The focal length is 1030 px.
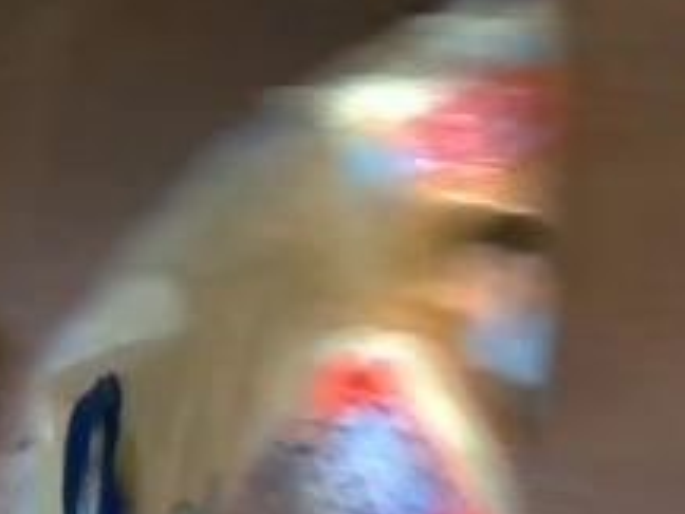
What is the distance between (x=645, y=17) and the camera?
21.9cm

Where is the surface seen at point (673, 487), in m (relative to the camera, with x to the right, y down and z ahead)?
(0.069, 0.050, 0.240)

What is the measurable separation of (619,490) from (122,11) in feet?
0.583

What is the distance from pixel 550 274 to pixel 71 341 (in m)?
0.166

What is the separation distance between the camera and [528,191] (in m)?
0.233

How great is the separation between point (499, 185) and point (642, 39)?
1.50 inches

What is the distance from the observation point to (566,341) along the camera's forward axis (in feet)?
0.802

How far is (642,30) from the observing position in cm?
22.0

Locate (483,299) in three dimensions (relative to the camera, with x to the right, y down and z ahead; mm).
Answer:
(27, 9, 222)

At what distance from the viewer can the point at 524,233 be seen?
234 millimetres

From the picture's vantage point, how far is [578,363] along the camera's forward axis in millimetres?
244

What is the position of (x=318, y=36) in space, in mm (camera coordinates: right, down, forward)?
(-7, -54, 258)

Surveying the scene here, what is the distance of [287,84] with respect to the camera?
0.871 feet

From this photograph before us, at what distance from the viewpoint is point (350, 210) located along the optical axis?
212 mm

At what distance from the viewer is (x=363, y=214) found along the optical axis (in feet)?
0.695
